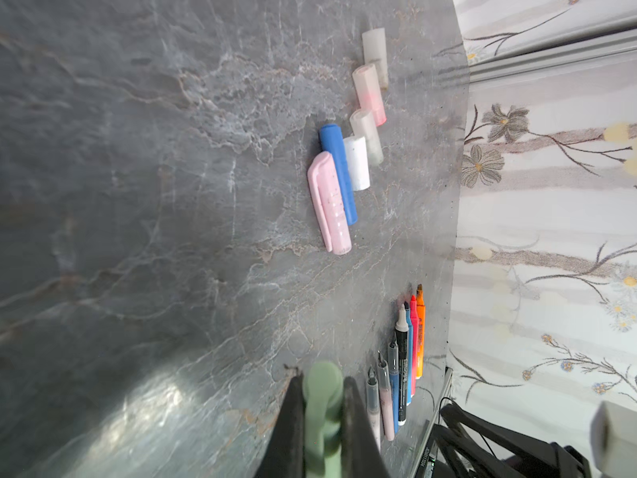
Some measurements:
> Tell me how far into the scene the white cap at pixel (x=356, y=164) sits, measured from the camera.
16.8 centimetres.
> Of the loose pink cap at pixel (x=328, y=202) and the point at (x=65, y=181), which has the smaller depth?
The point at (x=65, y=181).
> how far between the green cap at pixel (x=319, y=418) and the loose pink cap at pixel (x=328, y=202)
9.9 centimetres.
> What's the distance between the white cap at pixel (x=356, y=164) and the point at (x=65, y=181)?
13.7 centimetres.
